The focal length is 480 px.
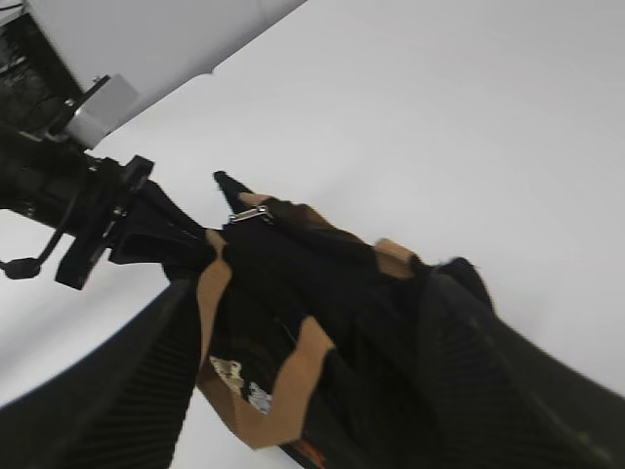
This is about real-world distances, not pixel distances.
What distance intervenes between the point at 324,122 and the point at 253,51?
28.3cm

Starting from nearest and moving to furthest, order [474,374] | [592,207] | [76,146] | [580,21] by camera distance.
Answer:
1. [474,374]
2. [76,146]
3. [592,207]
4. [580,21]

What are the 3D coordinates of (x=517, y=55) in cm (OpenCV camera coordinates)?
(27.8, -22.2, 66.3)

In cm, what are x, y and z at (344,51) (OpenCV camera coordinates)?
(4.9, -27.2, 78.9)

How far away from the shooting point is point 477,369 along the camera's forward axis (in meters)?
0.086

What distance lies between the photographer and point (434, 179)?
1.824 ft

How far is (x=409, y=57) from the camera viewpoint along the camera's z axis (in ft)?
2.384

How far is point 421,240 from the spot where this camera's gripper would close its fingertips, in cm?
40.1

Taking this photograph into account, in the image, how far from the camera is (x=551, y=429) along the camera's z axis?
0.205ft

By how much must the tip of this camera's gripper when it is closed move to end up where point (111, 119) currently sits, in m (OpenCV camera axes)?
(-0.149, -0.098, 0.237)

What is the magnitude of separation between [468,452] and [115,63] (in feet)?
2.733

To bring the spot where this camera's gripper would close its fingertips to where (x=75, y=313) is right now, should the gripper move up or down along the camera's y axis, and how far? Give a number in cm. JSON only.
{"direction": "down", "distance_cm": 8.8}

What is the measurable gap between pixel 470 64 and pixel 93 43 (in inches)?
22.47

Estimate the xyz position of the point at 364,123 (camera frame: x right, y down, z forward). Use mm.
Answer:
(68, -127, 654)

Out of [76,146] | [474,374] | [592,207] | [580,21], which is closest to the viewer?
[474,374]

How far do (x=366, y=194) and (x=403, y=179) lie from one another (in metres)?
0.048

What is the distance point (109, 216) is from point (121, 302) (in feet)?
0.828

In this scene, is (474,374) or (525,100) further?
(525,100)

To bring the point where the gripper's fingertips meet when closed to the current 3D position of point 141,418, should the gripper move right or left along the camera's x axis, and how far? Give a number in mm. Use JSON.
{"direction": "left", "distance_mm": 28}

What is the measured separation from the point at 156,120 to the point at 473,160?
523mm

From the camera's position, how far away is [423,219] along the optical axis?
524 millimetres

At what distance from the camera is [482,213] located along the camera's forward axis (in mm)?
508

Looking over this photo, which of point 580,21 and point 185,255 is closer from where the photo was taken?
point 185,255

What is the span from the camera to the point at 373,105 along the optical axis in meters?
0.677

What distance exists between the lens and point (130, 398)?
0.253ft

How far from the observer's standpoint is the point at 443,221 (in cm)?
51.5

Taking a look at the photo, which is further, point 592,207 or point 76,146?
point 592,207
